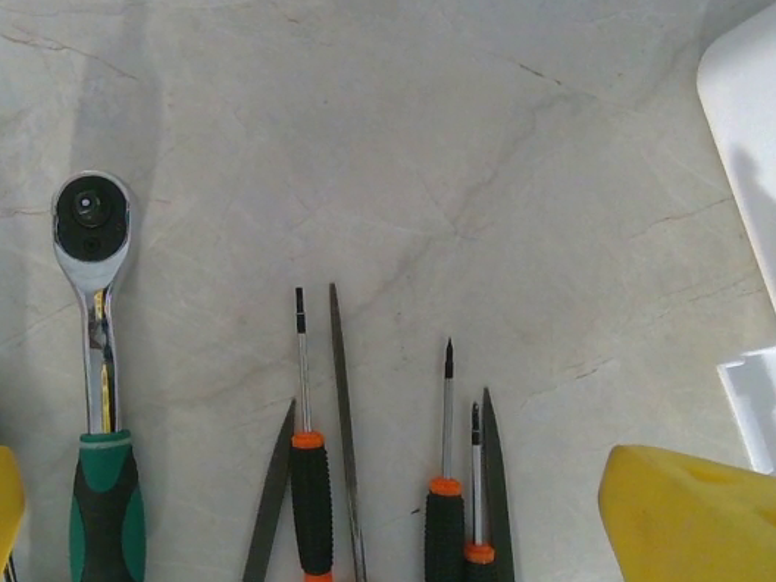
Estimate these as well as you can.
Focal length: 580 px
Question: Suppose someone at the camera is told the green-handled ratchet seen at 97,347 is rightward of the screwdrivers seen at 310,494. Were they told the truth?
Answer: no

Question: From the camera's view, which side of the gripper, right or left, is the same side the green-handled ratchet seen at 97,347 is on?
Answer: left

